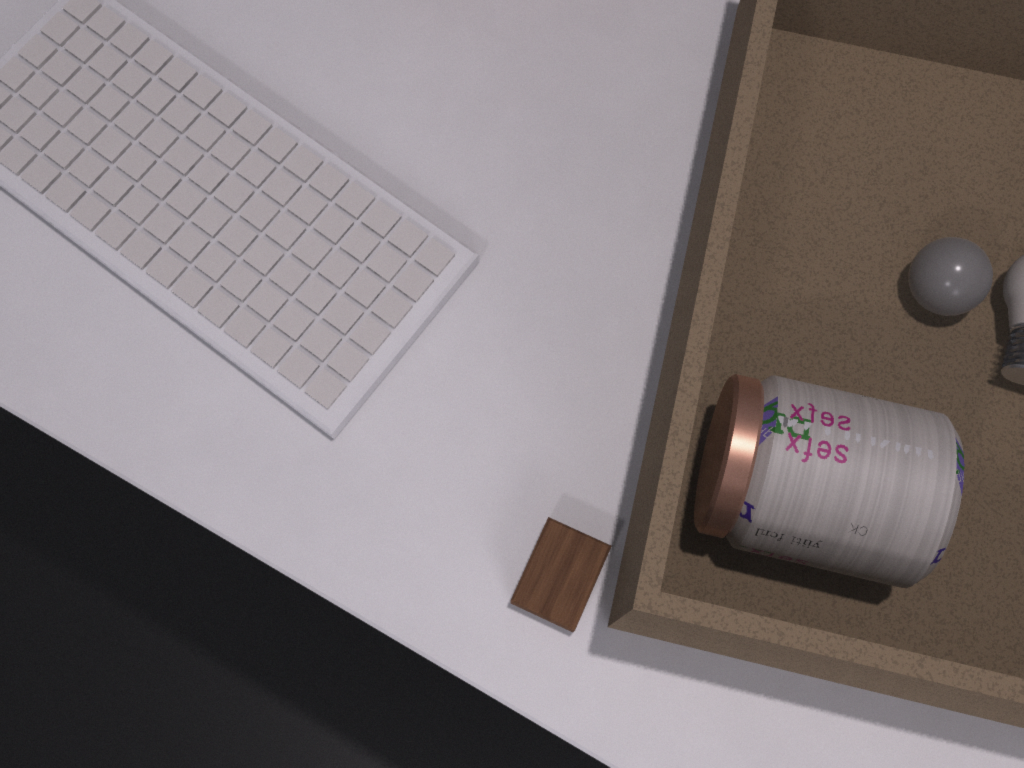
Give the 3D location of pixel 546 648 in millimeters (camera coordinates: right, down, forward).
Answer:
(18, 137, 569)

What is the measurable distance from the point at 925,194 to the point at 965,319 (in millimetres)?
78

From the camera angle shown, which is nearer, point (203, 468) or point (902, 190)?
point (203, 468)

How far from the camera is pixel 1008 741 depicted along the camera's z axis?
558 mm

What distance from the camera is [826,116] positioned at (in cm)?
65.1

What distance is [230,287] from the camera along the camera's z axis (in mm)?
605

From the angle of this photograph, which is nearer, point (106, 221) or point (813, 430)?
point (813, 430)

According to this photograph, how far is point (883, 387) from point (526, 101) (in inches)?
10.40

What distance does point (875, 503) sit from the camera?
0.502 m

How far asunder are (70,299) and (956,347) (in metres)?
0.497

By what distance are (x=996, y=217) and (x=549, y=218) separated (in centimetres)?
25.7

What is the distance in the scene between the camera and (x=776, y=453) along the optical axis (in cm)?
50.5

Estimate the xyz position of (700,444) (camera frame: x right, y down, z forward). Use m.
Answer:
(0.102, 0.033, 0.596)

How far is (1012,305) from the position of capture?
0.594 metres

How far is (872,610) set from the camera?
572 mm

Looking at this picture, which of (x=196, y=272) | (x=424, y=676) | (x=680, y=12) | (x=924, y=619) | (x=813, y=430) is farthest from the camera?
(x=424, y=676)

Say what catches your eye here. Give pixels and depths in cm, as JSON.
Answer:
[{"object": "block", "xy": [560, 574], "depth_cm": 56.0}, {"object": "ball", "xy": [950, 276], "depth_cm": 58.1}]

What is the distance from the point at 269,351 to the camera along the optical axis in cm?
59.5
